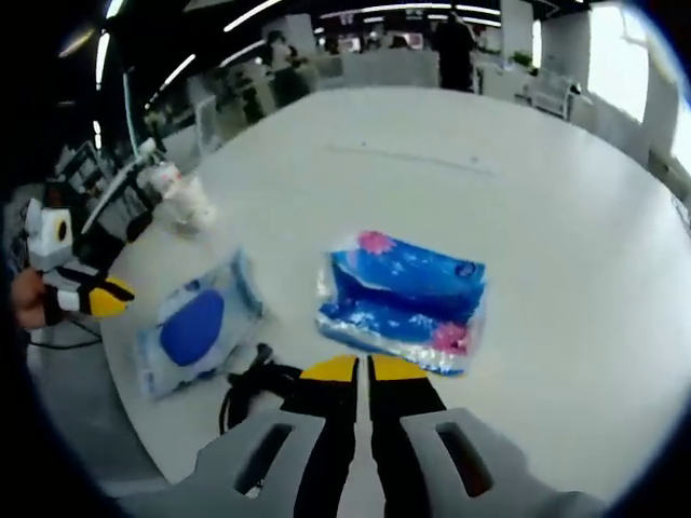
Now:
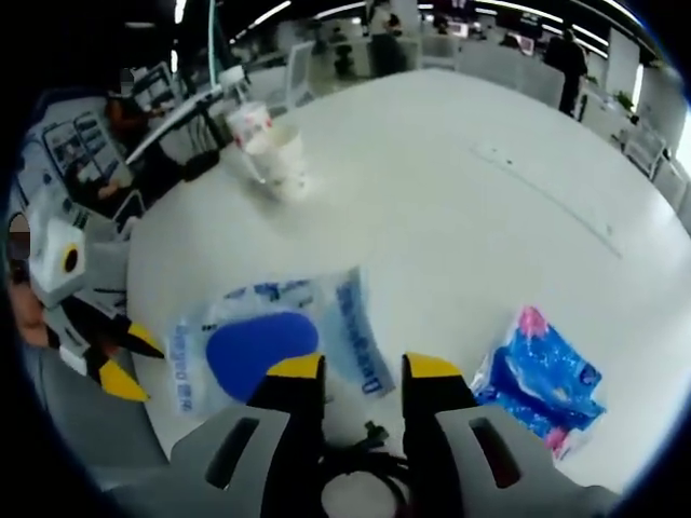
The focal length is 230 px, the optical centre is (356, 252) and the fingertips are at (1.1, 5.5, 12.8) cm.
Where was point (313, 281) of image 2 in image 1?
[216, 266]
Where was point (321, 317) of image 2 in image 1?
[223, 285]
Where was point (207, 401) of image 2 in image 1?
[166, 380]
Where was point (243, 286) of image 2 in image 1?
[177, 288]
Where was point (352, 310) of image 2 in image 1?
[238, 272]
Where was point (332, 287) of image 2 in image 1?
[227, 264]
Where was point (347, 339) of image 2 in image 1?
[238, 292]
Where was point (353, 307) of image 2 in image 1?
[239, 270]
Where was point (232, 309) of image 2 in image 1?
[173, 306]
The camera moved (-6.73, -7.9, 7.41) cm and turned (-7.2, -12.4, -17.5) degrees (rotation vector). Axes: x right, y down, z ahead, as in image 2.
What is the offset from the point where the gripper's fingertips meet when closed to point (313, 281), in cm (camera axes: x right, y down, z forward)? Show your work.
Same point in image 1: (216, 266)
Lens distortion: large, but it mostly cancels out here
With the camera's turn undone = (216, 266) rotated by (7.2, 12.4, 17.5) degrees = (282, 205)
Disparity in y = 205 - 281 = -76 px
Pixels from centre = 205 - 252 = -47 px
Depth = (focal length * move down - pixels from centre * move ahead) / disparity = (230 * (-7.9) - (-47) * 7.41) / (-76) = (-1817 - (-348.27)) / (-76) = -1468.73 / (-76) = 19.3 cm
Right of the camera = (x - centre x) * depth / focal length = (313 - 356) * 19.3 / 230 = -3.6 cm
Down from the camera = (y - centre y) * depth / focal length = (281 - 252) * 19.3 / 230 = 2.4 cm
Offset = (right, down, depth) - fingertips = (-3.6, 2.4, 19.3) - (1.1, 5.5, 12.8) = (-4.7, -3.1, 6.5) cm
Between the fingers? no
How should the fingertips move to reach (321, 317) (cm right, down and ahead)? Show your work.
Same point in image 1: (223, 285)
Lens distortion: large, but it mostly cancels out here
With the camera's turn undone = (223, 285) rotated by (7.2, 12.4, 17.5) degrees = (283, 224)
Disparity in y = 224 - 317 = -93 px
Pixels from centre = 224 - 252 = -28 px
Depth = (focal length * move down - pixels from centre * move ahead) / disparity = (230 * (-7.9) - (-28) * 7.41) / (-93) = (-1817 - (-207.48)) / (-93) = -1609.52 / (-93) = 17.3 cm
Right of the camera ~ -2.7 cm
Down from the camera ~ 5.1 cm
Offset = (right, down, depth) - fingertips = (-2.7, 5.1, 17.3) - (1.1, 5.5, 12.8) = (-3.8, -0.4, 4.5) cm
Between the fingers? no
